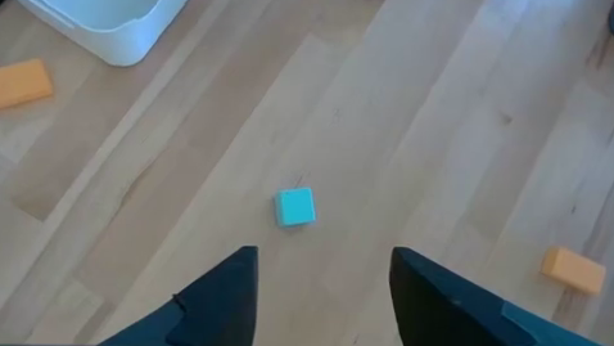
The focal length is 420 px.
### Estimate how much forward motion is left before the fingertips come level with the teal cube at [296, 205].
Around 0.25 m to go.

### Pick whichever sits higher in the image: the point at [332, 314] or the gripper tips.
In the image, the gripper tips appear higher than the point at [332, 314].

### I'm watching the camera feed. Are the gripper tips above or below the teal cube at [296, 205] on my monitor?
In the photo, the gripper tips are below the teal cube at [296, 205].

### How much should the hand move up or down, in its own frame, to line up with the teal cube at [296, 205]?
You'd move 0.08 m down.

